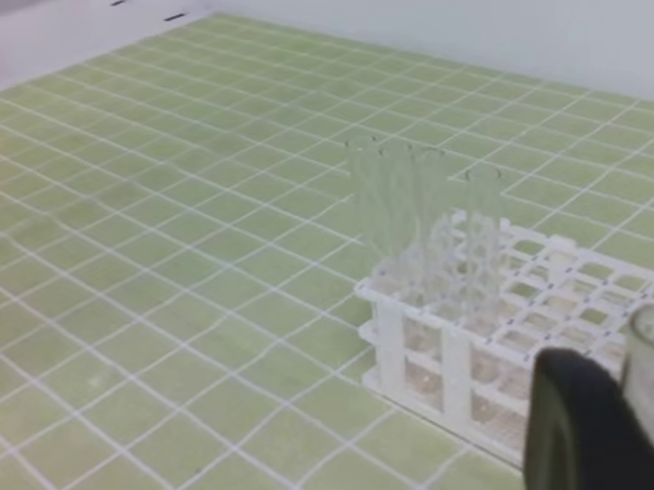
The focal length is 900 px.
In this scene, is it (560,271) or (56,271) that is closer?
(560,271)

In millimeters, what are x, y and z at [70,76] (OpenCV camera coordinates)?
(-289, -190, 1007)

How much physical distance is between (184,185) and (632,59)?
0.41 metres

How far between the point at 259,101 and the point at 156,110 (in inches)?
4.12

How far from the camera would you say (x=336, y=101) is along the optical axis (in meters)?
0.88

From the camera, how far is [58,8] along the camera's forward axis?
1.27m

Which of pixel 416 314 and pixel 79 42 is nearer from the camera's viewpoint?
pixel 416 314

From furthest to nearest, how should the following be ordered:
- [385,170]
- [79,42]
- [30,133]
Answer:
[79,42] > [30,133] > [385,170]

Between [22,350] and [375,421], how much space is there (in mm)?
230

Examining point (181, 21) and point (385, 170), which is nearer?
point (385, 170)

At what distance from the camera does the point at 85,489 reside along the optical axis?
452 millimetres

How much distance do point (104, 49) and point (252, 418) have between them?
0.72 metres

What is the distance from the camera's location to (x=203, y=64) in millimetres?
1003

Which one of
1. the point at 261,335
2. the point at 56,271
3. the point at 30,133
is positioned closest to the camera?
the point at 261,335

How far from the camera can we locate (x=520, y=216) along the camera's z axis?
654 millimetres

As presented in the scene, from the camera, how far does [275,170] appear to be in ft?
2.47

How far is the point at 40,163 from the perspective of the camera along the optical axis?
805mm

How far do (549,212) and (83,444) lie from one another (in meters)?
0.36

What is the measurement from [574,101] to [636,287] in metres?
0.40

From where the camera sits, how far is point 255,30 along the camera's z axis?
109.7cm

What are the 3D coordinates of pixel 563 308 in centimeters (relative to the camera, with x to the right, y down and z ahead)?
(11.9, 3.2, 45.9)

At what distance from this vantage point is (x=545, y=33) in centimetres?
86.4

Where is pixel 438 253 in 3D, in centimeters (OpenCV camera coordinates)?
(5.4, 0.4, 43.6)
